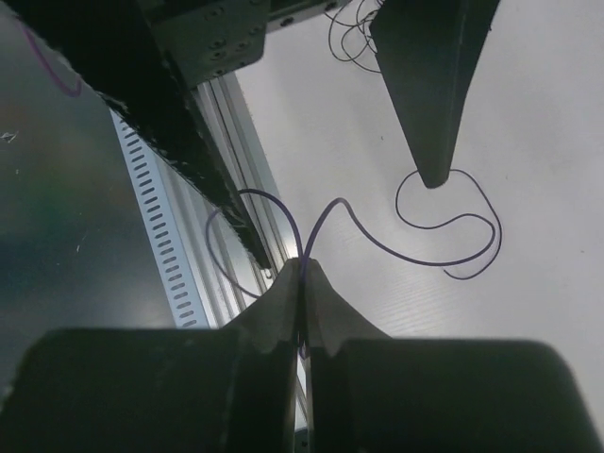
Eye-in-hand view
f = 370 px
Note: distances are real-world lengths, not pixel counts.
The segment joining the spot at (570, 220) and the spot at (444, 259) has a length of 12.7 centimeters.
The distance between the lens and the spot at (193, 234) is 42.8 centimeters.
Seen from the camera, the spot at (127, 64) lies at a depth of 7.2 centimeters.
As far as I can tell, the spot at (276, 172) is 41.8 centimeters from the camera.
